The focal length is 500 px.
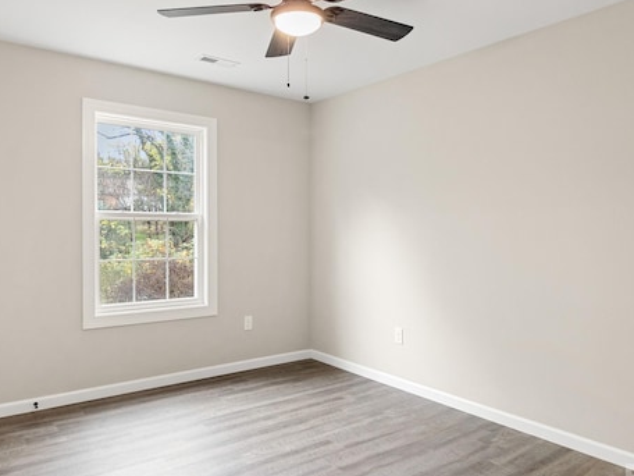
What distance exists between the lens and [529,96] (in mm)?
3143

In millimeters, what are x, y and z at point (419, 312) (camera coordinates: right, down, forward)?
(799, 582, 3846)

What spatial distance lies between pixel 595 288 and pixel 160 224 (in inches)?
127

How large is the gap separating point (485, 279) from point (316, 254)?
1910 mm

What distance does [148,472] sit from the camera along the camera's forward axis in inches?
102

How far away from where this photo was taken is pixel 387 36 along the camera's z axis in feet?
8.72

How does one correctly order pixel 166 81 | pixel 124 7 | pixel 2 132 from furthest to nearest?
pixel 166 81 → pixel 2 132 → pixel 124 7

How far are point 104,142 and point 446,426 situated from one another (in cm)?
327

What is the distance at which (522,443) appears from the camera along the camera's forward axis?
9.69ft

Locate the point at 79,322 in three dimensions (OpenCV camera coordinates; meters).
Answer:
(-1.75, 0.62, 3.68)

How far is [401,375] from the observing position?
3.98m

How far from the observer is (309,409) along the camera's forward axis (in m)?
3.50

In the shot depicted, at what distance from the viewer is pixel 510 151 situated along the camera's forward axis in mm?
3249

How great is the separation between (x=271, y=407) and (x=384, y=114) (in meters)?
2.49

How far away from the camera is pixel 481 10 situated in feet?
9.32

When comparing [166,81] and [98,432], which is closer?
[98,432]

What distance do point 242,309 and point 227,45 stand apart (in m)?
2.25

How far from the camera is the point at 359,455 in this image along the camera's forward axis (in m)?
2.78

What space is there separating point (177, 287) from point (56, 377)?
3.68 ft

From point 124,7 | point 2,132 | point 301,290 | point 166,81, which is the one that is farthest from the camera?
point 301,290

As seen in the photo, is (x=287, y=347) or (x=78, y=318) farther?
(x=287, y=347)

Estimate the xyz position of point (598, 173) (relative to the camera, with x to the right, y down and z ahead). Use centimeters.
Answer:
(160, -37, 280)

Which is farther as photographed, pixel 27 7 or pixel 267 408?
pixel 267 408
